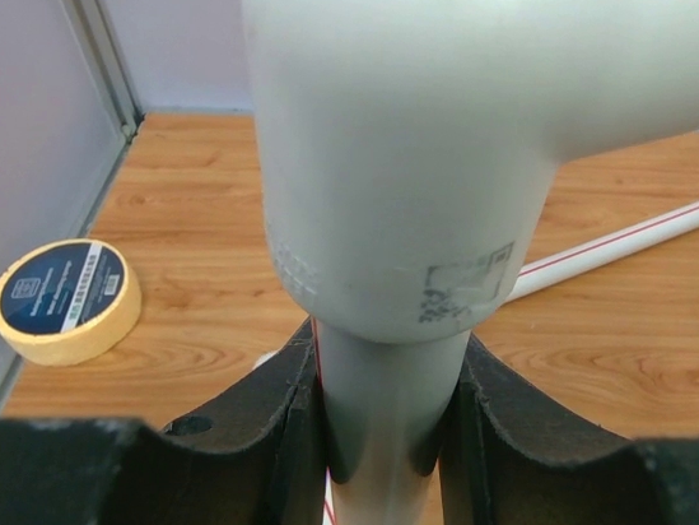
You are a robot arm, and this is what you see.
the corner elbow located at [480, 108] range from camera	5 centimetres.
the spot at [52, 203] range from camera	58 centimetres.
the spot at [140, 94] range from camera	70 centimetres.
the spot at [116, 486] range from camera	3 centimetres.
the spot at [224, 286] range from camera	51 centimetres.
